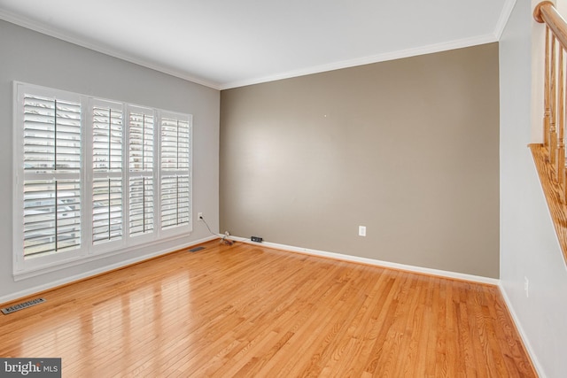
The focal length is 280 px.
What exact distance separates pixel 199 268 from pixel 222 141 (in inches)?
87.2

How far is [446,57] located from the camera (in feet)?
9.92

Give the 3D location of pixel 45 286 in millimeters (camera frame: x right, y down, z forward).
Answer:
(-2337, 958, 2766)

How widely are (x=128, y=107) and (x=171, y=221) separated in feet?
5.17

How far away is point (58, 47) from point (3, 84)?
0.65 metres

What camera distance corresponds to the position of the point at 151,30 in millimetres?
2752

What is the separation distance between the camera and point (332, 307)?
2.47 m

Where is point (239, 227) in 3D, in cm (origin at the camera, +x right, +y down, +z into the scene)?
(-72, 63, 462)

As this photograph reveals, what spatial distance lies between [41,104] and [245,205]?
108 inches

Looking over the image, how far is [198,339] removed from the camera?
2.01 meters

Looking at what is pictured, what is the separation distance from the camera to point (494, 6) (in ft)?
7.66

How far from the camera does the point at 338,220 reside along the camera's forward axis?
3.74 metres

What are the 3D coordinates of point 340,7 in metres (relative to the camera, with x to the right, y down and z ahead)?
(0.48, -1.52, 2.35)

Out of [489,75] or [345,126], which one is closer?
[489,75]

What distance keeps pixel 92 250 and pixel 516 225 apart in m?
4.02

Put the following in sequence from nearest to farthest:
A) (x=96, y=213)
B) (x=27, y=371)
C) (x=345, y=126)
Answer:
(x=27, y=371)
(x=96, y=213)
(x=345, y=126)

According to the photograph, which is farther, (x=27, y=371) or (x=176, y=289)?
(x=176, y=289)

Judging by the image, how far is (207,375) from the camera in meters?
1.65

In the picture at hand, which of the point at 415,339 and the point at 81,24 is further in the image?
the point at 81,24

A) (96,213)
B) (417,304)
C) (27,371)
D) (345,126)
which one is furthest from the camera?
(345,126)

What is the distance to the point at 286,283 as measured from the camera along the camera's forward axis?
2.98 m

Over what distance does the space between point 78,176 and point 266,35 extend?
2.41 m

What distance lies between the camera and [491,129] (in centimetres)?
284
